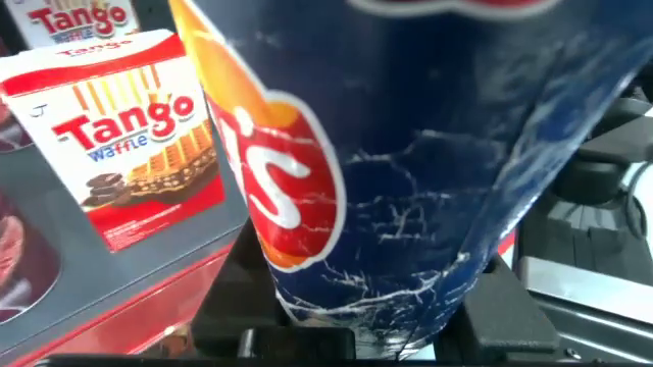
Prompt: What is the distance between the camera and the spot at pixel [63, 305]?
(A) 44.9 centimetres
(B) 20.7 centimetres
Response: (B)

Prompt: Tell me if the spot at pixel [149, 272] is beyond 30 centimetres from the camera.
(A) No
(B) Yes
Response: (A)

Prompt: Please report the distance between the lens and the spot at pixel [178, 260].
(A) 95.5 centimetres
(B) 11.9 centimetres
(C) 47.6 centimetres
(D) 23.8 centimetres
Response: (D)

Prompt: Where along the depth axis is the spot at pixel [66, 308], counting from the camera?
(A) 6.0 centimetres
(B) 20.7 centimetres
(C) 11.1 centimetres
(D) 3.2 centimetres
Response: (B)

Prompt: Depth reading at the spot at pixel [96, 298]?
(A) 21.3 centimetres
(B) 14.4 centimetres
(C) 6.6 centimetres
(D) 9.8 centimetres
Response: (A)

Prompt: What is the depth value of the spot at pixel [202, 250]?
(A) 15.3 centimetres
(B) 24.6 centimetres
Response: (B)

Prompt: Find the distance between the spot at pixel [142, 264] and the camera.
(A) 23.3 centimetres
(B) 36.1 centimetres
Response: (A)

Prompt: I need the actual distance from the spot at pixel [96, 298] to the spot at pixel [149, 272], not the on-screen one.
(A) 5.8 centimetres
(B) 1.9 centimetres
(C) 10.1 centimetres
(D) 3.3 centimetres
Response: (D)

